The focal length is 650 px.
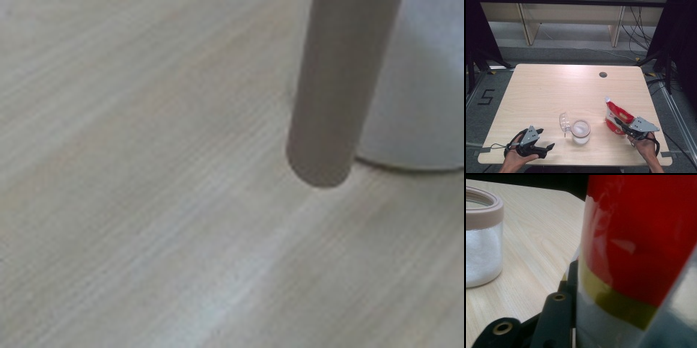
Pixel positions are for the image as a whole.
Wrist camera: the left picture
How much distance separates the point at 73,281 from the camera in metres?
0.174

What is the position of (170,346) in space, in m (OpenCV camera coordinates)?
(-0.016, 0.044, 0.163)

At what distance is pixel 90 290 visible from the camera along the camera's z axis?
173 mm

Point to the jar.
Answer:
(453,58)

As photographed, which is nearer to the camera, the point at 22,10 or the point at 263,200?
the point at 263,200

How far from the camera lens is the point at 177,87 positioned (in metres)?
0.230

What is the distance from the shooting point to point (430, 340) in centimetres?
16.7

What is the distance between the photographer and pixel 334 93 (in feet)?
0.491

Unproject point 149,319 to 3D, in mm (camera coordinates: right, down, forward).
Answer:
(-22, 39, 167)

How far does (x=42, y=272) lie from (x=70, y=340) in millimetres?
23

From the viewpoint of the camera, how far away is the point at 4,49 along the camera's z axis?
0.242 meters

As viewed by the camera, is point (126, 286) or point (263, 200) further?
point (263, 200)

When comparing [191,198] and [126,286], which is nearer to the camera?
[126,286]

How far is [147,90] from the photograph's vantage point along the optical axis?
8.99 inches

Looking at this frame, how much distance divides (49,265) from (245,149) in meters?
0.073

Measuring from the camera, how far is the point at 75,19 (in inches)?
10.05

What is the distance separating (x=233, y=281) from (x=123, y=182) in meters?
0.049
